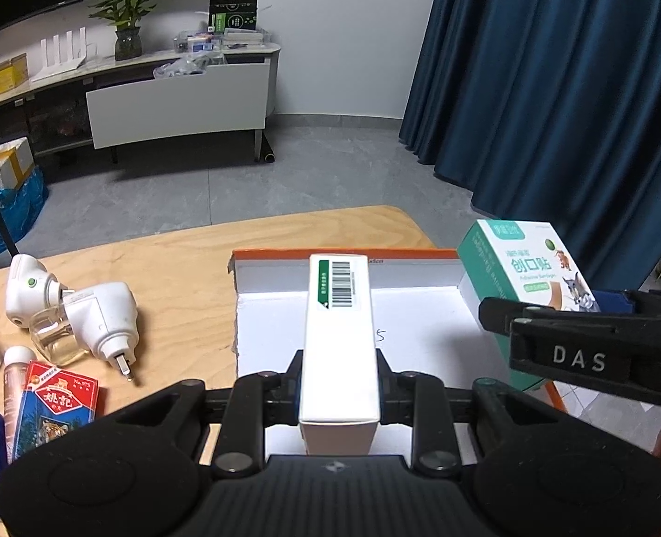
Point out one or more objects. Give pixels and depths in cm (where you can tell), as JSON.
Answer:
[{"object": "wooden table", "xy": [176, 258], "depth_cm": 32.4}, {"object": "barcode label", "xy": [342, 284], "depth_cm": 13.5}, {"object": "teal-and-white adhesive bandage box", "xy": [525, 268], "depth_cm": 17.0}, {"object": "blue curtain", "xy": [572, 101], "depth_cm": 75.1}, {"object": "card pack", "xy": [55, 403], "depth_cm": 16.6}, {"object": "small tube", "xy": [13, 380]}]

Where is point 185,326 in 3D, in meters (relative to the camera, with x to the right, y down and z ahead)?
(-0.121, 0.048, 0.269)

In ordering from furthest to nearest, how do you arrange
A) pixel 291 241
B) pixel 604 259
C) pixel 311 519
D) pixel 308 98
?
1. pixel 308 98
2. pixel 604 259
3. pixel 291 241
4. pixel 311 519

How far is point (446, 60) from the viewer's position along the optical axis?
1195mm

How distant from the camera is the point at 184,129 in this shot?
1.001m

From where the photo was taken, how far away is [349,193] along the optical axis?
1221 mm

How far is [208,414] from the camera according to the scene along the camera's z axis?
3.52 inches

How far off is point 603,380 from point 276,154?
140.6 centimetres

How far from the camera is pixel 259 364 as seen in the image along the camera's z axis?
253 mm

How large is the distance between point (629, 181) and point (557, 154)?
0.834ft

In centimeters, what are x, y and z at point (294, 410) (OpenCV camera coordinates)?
(-1.1, 4.3, 9.8)

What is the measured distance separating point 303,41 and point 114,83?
2.708ft

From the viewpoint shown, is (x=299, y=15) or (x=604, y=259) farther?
(x=299, y=15)

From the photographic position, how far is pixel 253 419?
0.076 meters

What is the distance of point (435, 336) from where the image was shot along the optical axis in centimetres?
28.9

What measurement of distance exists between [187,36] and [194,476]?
1392 millimetres

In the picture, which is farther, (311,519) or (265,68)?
(265,68)

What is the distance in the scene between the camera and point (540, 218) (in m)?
1.020
